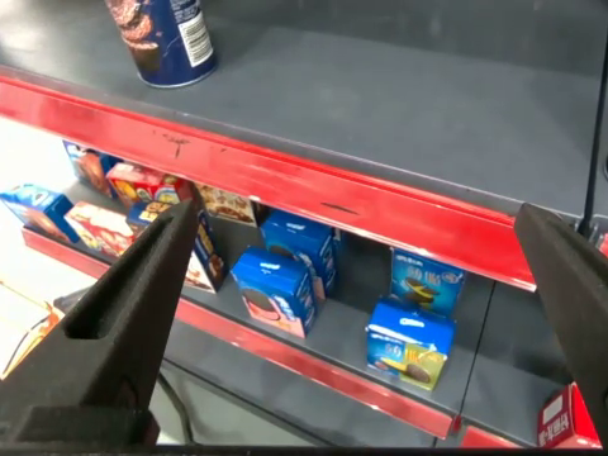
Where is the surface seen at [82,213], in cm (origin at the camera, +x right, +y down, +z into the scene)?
(-37.3, -2.5, 72.9)

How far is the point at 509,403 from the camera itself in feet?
1.709

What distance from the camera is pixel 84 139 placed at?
0.363 metres

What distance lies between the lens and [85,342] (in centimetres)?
7.8

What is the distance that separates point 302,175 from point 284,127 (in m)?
0.040

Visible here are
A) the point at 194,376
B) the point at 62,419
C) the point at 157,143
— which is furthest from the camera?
the point at 194,376

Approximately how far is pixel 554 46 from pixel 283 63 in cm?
21.4

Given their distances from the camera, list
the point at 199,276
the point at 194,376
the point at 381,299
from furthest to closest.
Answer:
1. the point at 194,376
2. the point at 199,276
3. the point at 381,299

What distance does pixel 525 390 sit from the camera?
52.6 centimetres

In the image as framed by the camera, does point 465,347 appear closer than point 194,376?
Yes

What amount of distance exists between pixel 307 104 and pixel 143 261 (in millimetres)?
230

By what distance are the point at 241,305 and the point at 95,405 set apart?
1.935ft

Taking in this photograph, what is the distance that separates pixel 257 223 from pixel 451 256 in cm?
50.8

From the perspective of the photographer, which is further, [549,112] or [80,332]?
[549,112]

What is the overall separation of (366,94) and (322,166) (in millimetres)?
77

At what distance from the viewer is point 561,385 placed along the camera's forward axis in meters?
0.523

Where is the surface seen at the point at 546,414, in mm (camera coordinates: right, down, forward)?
(290, 224, 480)

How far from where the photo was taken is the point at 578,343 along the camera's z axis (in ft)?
0.294

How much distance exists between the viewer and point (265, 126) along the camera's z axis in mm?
294

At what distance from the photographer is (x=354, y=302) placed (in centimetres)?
62.4

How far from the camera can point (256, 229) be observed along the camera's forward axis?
0.731 metres

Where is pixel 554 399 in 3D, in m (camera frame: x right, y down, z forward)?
(0.294, 0.202, 0.470)

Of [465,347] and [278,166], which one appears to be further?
[465,347]
